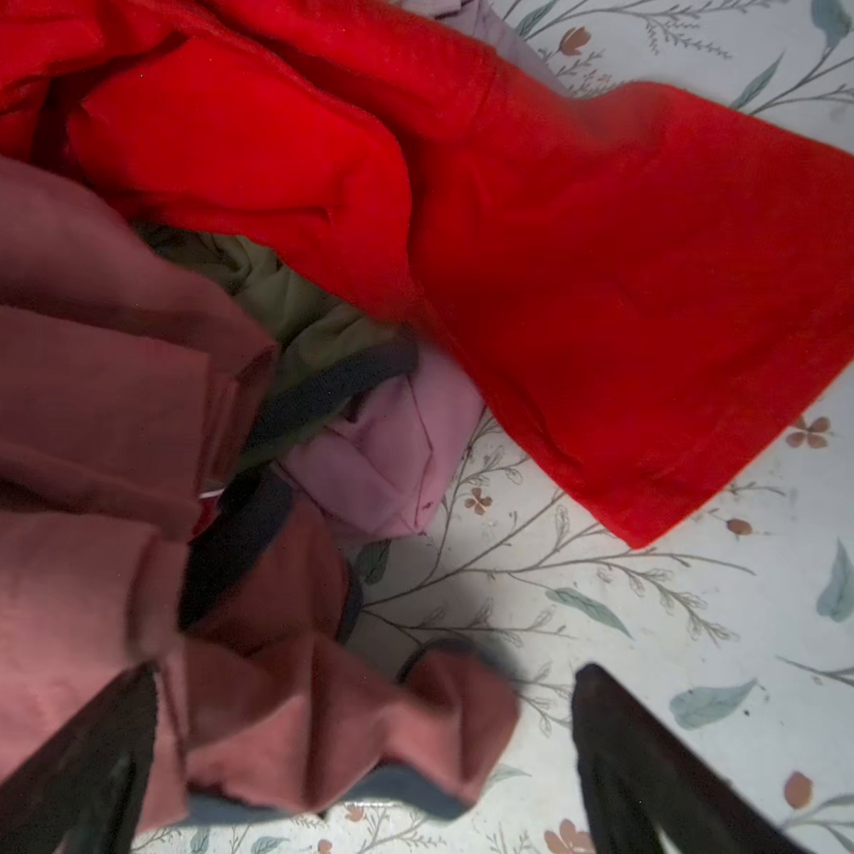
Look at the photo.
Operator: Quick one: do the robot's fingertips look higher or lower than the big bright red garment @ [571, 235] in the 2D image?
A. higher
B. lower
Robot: B
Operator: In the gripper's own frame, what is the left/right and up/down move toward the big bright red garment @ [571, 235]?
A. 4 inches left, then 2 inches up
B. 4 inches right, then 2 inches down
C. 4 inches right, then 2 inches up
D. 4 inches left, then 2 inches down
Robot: C
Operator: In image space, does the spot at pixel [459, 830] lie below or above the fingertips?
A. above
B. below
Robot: B
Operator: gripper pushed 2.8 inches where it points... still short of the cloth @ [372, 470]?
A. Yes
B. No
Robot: A
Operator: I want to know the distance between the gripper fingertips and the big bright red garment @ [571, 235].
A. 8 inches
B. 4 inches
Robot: A
